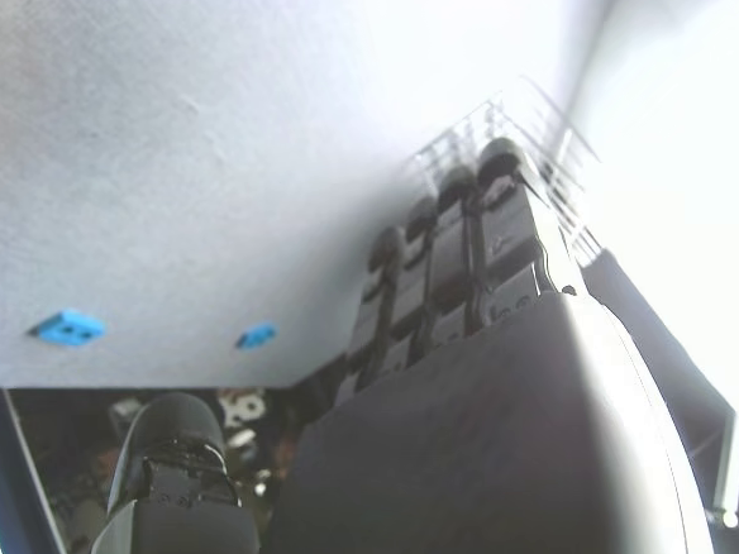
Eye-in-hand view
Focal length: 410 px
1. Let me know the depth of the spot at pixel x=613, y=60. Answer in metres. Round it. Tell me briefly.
It's about 0.41 m away.
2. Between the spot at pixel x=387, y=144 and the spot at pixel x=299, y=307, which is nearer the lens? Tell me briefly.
The spot at pixel x=387, y=144 is closest.
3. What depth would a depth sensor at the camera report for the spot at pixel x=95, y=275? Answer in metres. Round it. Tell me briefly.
Close to 0.30 m.
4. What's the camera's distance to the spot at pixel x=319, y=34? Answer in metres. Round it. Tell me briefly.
0.24 m, roughly.
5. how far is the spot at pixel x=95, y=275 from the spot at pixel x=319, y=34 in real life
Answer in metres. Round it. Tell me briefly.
~0.22 m
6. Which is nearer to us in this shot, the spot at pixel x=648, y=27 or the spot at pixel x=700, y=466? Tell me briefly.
Closer: the spot at pixel x=648, y=27
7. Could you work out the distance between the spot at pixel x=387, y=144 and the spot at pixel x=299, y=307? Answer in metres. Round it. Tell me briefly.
Somewhere around 0.28 m.
